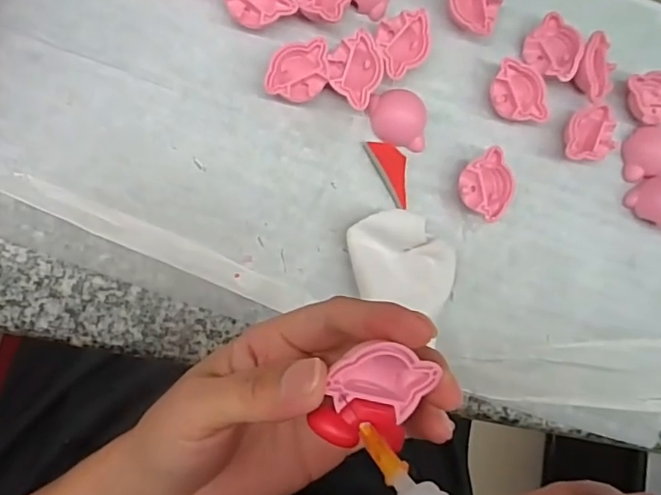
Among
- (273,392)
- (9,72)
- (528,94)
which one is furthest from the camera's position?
(528,94)

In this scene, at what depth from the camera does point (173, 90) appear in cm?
26.1

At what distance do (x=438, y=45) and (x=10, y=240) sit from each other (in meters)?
0.237

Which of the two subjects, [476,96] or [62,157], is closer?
[62,157]

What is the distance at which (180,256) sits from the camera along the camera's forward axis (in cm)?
25.8

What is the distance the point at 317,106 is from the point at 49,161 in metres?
0.133

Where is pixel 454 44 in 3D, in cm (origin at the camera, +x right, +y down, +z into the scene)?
(6.6, -11.0, 29.7)

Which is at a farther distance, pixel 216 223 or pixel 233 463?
pixel 216 223

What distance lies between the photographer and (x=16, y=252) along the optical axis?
0.246 metres

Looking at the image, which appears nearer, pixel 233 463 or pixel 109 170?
pixel 233 463

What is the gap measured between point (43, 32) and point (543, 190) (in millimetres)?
267

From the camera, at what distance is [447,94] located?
11.59 inches

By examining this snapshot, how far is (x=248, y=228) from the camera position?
0.266m

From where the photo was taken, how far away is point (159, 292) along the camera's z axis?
0.260m

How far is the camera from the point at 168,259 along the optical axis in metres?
0.257

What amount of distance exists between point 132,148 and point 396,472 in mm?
192

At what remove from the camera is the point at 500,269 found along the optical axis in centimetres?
29.5

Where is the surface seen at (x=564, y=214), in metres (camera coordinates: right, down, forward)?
(0.128, -0.018, 0.304)

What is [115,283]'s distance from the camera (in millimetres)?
256

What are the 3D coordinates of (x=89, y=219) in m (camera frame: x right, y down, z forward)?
(-0.113, -0.013, 0.249)

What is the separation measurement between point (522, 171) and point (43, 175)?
24.6 centimetres

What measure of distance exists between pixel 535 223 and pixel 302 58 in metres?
0.153

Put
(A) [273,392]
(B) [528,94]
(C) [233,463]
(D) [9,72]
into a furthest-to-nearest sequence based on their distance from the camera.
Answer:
(B) [528,94], (D) [9,72], (C) [233,463], (A) [273,392]
